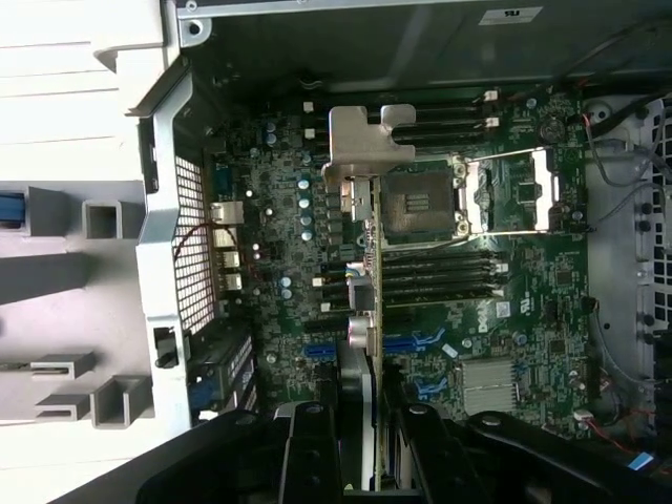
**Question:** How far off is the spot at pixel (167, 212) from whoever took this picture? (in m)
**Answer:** 0.202

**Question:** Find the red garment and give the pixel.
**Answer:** not in this picture

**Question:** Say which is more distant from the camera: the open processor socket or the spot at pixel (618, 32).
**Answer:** open processor socket

